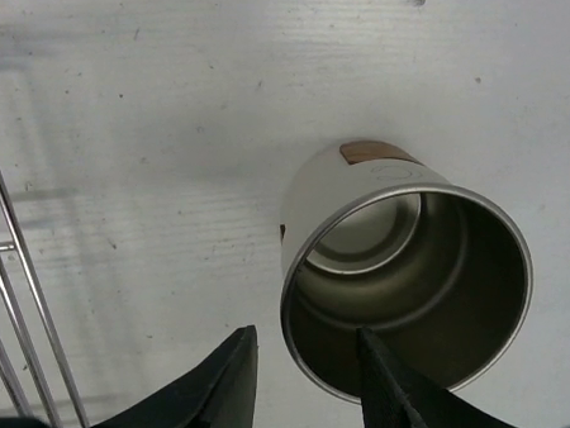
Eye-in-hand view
the cup at column 405, row 279 z distance from camera: 208 mm.
the point at column 390, row 172 depth from viewpoint: 157 mm.
distance from camera to the point at column 554, row 109: 216 mm.
measured distance the cup at column 405, row 279 to the point at column 390, row 172: 67 mm.
the point at column 145, row 296 camera range: 232 mm.
sensor-to-point at column 15, row 279 distance: 223 mm.
line length the point at column 145, row 296 to the point at column 15, row 279: 56 mm.
